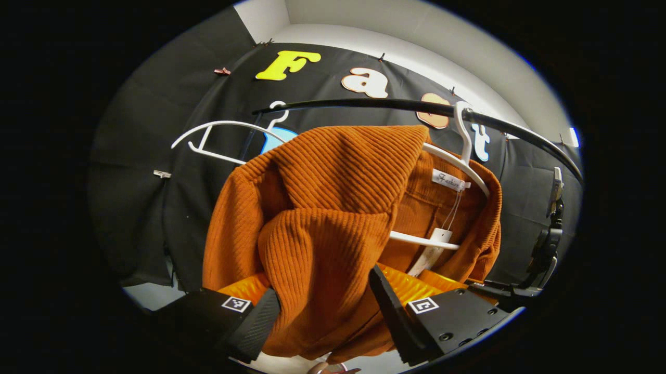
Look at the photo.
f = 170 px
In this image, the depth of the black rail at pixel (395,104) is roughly 18.4 cm.
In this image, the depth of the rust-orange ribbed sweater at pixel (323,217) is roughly 9.6 cm.
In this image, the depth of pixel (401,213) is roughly 14.5 cm.
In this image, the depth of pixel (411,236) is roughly 14.1 cm.
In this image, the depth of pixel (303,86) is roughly 65.7 cm.
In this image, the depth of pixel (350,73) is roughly 67.1 cm.
